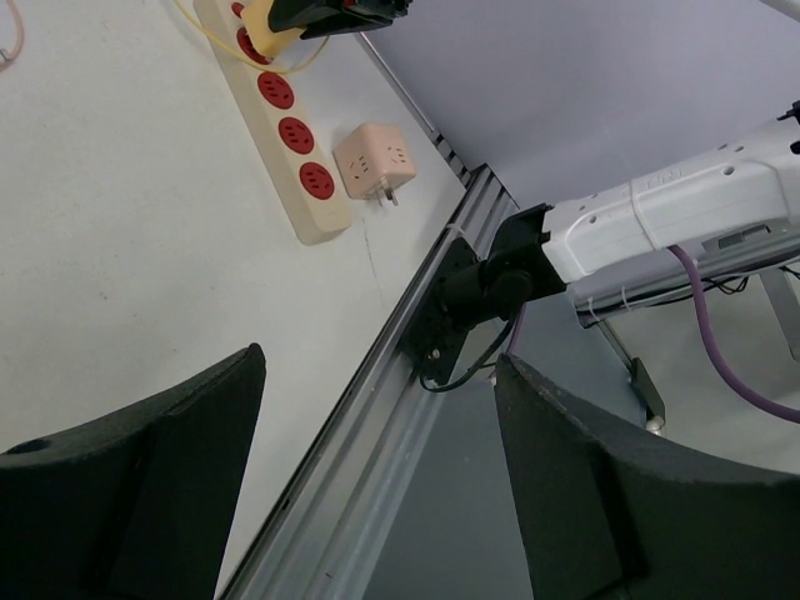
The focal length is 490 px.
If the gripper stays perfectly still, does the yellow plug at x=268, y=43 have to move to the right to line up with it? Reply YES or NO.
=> YES
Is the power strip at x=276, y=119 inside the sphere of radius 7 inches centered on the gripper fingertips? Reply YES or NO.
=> NO
